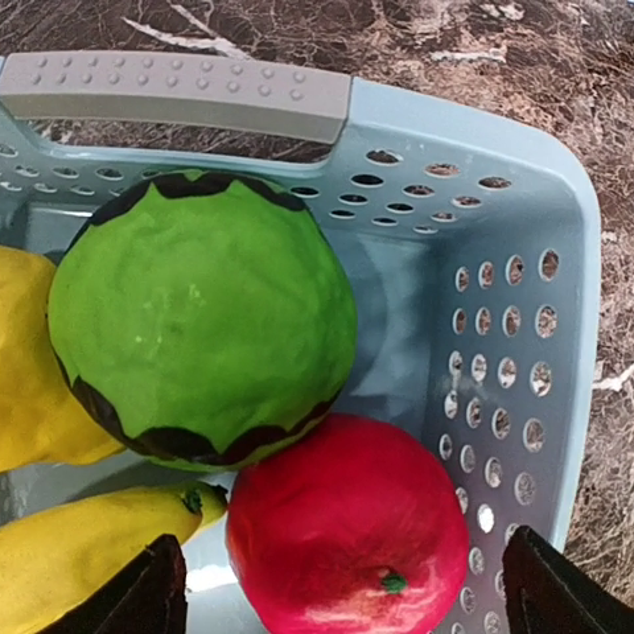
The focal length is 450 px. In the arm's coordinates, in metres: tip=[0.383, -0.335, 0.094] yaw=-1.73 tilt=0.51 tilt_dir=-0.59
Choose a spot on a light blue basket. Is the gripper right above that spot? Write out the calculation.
Light blue basket: pixel (462, 231)
Spot straight below the gripper: (340, 547)
Error right in the picture ≈ 0.052 m
Error up in the picture ≈ 0.085 m
Picture right, in the arm's axes = (cos(yaw), sin(yaw)) = (cos(-1.73), sin(-1.73)) = (-0.159, -0.987)
Picture up, in the arm's axes = (-sin(yaw), cos(yaw)) = (0.987, -0.159)
Move = error right × picture right + error up × picture up = 0.052 × (-0.159, -0.987) + 0.085 × (0.987, -0.159) = (0.076, -0.065) m
Goal = tip + move = (0.383, -0.335) + (0.076, -0.065) = (0.459, -0.400) m
Length of the move = √(0.076² + (-0.065)²) = 0.100 m
Lined up (within 0.02 m)? 0.100 ≥ 0.02, so no
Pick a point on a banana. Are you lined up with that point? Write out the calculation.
Banana: pixel (13, 581)
Spot straight below the gripper: (340, 547)
Error right in the picture ≈ -0.087 m
Error up in the picture ≈ -0.014 m
Picture right, in the arm's axes = (cos(yaw), sin(yaw)) = (cos(-1.73), sin(-1.73)) = (-0.159, -0.987)
Picture up, in the arm's axes = (-sin(yaw), cos(yaw)) = (0.987, -0.159)
Move = error right × picture right + error up × picture up = -0.087 × (-0.159, -0.987) + (-0.014) × (0.987, -0.159) = (0.000, 0.088) m
Goal = tip + move = (0.383, -0.335) + (0.000, 0.088) = (0.383, -0.247) m
Length of the move = √(0.000² + 0.088²) = 0.088 m
Lined up (within 0.02 m)? 0.088 ≥ 0.02, so no
